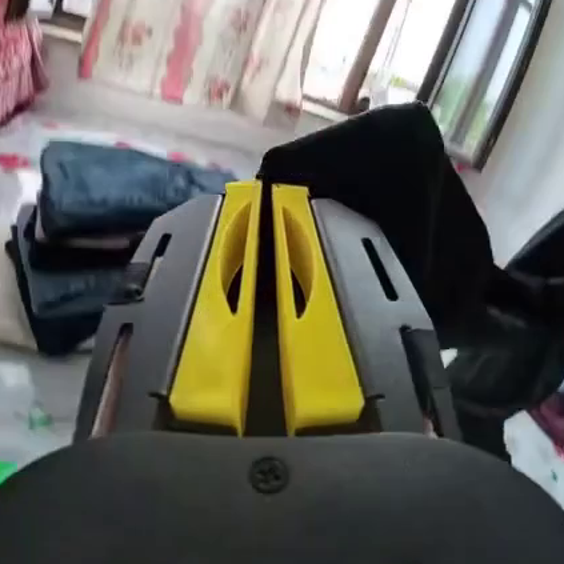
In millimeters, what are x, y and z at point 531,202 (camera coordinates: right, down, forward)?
(1625, -430, 2088)

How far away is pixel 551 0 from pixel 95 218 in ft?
8.92

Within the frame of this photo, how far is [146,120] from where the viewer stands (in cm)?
168.3

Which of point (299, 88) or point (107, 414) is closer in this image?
point (107, 414)

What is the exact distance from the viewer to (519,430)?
2.696 feet

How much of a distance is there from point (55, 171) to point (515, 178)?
2590 mm

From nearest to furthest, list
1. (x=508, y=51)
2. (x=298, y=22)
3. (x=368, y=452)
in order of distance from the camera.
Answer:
(x=368, y=452) < (x=298, y=22) < (x=508, y=51)

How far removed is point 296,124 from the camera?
6.237ft

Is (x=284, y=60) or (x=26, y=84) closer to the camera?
(x=26, y=84)

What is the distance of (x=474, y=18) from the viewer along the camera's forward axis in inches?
80.12

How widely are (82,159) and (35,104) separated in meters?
1.27

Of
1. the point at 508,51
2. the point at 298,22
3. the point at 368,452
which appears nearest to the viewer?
the point at 368,452

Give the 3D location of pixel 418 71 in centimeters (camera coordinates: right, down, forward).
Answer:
(99.0, -144.1, 225.2)

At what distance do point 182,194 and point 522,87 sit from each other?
2540 millimetres

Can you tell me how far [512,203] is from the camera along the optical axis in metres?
2.21

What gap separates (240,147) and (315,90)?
2.094 ft

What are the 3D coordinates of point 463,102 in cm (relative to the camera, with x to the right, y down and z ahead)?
(132.1, -121.7, 227.0)

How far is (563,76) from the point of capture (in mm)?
1734

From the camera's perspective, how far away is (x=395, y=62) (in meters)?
2.15

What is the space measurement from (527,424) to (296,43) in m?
1.86

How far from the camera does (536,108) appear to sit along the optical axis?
6.383 feet

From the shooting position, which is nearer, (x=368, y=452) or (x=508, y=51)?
(x=368, y=452)

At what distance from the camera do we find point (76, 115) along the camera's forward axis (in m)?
1.51
